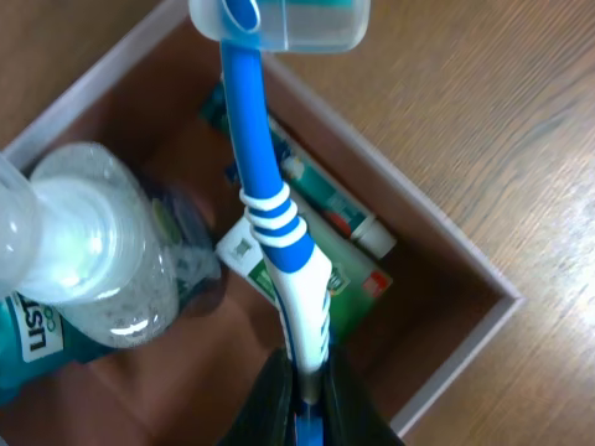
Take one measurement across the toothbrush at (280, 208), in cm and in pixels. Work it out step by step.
True span ~ 6.6 cm
Endpoints: (243, 47), (320, 381)
Apparent span = sqrt((320 - 243)**2 + (381 - 47)**2) = 343 px
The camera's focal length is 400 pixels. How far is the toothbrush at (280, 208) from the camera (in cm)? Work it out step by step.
Depth = focal length * true span / apparent span = 400 * 6.6 / 343 = 7.7 cm
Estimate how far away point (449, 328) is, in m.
0.184
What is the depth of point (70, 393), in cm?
21.3
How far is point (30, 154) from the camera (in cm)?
17.4
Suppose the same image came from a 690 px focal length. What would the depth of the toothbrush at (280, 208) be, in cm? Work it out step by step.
Depth = focal length * true span / apparent span = 690 * 6.6 / 343 = 13.3 cm
